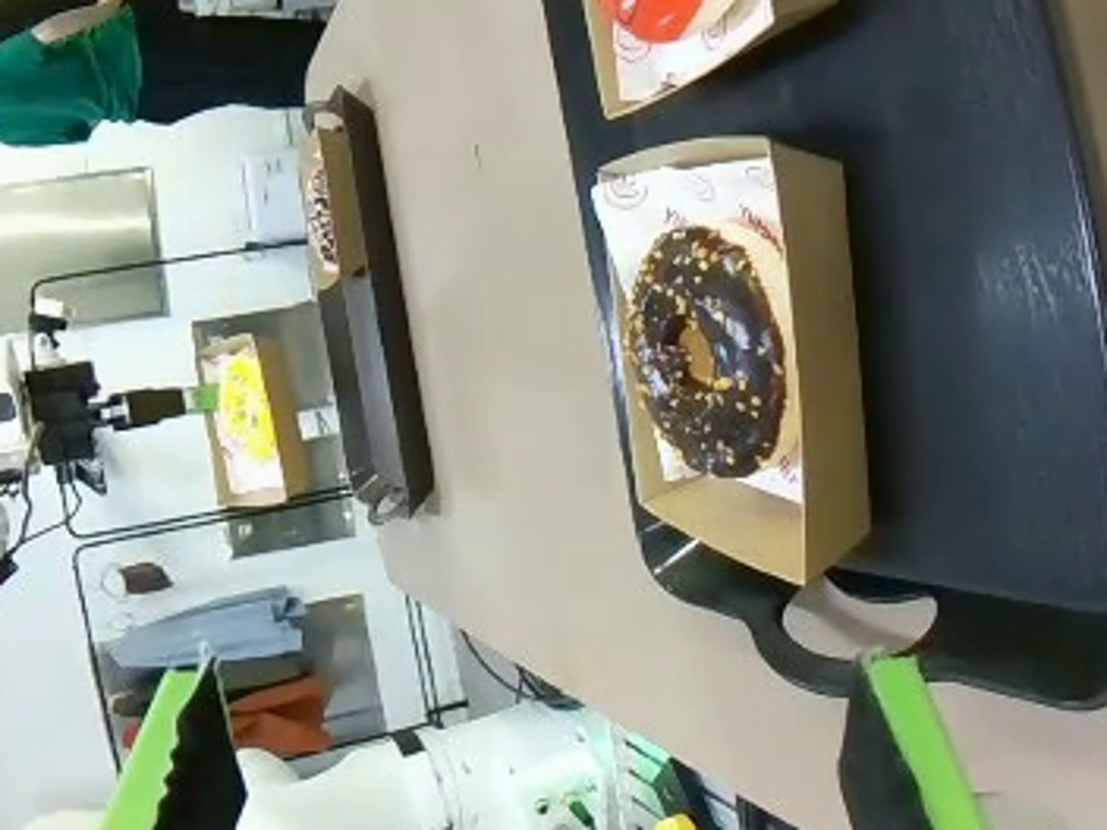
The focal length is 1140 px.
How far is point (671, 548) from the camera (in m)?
0.480
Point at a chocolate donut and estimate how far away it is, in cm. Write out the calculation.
Position in the image: (693, 300)
Endpoints: (673, 229), (740, 475)
Apparent size = sqrt((740 - 673)**2 + (475 - 229)**2) = 255 px
Real size ~ 8.9 cm
Distance = focal length * real size / apparent size = 1140 * 8.9 / 255 = 39.8 cm
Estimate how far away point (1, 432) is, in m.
0.920
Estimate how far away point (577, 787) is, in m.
1.064
